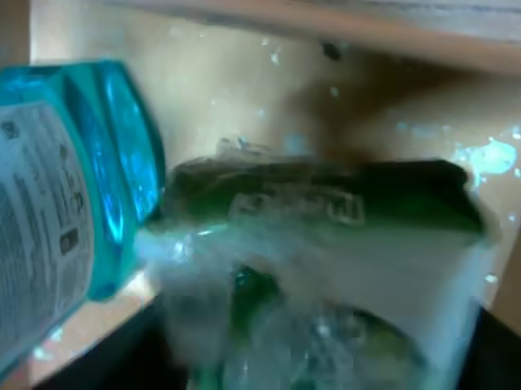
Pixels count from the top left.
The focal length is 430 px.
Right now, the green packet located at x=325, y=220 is 1.7 in from the gripper tips.
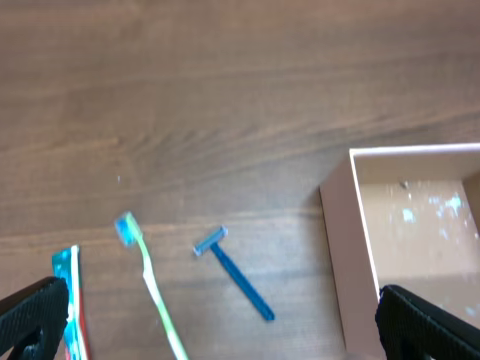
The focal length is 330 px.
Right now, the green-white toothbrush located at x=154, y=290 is 11.4 in from the gripper tips.
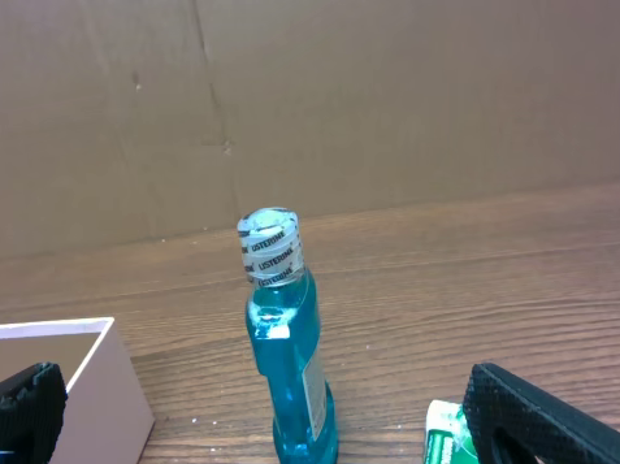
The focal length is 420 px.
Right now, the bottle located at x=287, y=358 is 4.6 in from the gripper tips.
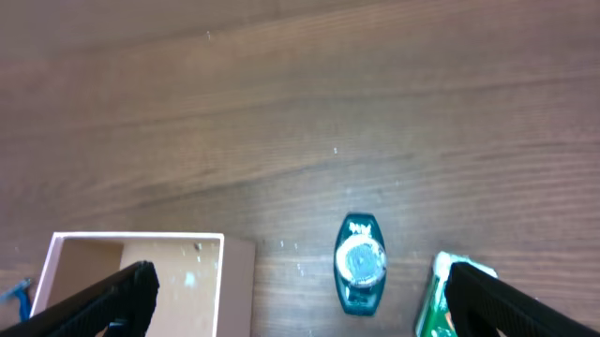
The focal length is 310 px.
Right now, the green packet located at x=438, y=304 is 10.4 in from the gripper tips.
